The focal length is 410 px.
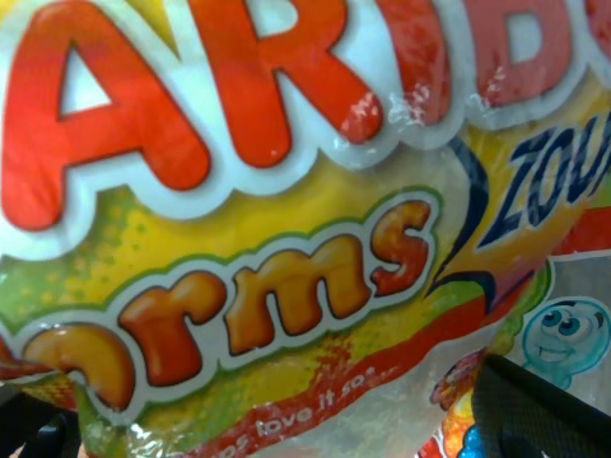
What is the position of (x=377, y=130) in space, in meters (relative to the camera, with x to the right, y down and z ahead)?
(0.009, -0.012, 0.052)

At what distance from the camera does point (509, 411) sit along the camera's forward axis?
8.3cm

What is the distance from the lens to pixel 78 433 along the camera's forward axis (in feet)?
0.28

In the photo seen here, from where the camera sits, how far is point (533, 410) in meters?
0.08

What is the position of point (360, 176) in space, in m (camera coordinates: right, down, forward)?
(0.007, -0.007, 0.054)

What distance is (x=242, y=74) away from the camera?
0.159ft

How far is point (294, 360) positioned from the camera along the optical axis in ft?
0.21

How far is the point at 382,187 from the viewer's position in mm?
56

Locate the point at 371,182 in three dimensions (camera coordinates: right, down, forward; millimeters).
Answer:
(8, -6, 55)

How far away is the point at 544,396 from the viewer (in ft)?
0.25

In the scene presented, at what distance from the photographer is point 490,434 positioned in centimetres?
9.1

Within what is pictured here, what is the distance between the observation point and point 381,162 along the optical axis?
0.178ft
